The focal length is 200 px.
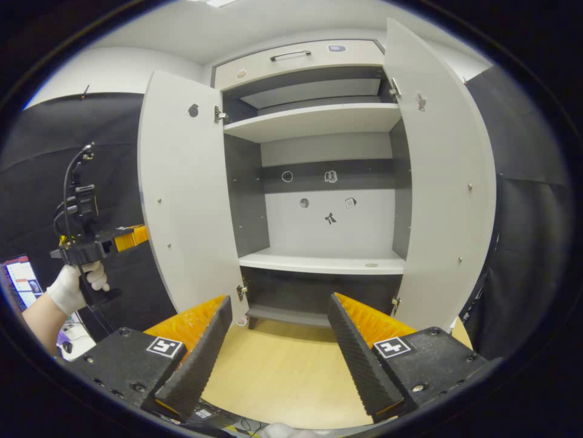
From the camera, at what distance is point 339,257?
62.1 cm

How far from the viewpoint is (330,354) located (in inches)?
21.02

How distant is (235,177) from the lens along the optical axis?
59.1cm

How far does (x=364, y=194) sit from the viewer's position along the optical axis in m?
0.69

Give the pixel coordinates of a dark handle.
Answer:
(291,55)

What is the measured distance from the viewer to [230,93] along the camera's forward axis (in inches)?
19.14

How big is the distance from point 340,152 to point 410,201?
348 millimetres

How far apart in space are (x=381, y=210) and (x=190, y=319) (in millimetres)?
725

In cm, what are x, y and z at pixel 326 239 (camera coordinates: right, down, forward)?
(14.4, 9.7, 78.9)

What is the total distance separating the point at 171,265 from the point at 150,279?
80.3cm

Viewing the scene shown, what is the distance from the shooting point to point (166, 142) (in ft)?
1.03

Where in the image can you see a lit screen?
(24, 283)

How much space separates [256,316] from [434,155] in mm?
761

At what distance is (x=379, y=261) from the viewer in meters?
0.55

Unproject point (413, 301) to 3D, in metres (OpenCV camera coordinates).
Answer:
(0.266, 0.196, 0.325)

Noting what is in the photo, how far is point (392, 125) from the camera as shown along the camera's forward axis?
0.48m

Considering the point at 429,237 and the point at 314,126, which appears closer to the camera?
the point at 429,237

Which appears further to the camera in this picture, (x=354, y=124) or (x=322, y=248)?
(x=322, y=248)

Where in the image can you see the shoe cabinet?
(322,262)
